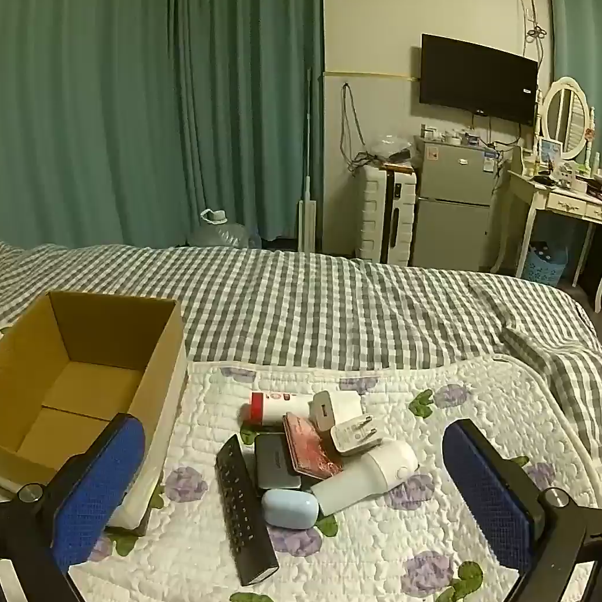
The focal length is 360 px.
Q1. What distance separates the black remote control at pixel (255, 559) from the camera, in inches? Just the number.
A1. 9.2

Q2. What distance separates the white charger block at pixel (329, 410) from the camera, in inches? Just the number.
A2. 13.7

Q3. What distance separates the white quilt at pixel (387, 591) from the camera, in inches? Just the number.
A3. 8.5

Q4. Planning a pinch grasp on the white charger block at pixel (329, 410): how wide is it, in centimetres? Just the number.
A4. 3.6

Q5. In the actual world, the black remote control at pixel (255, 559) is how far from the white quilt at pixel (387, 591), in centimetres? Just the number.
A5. 11.0

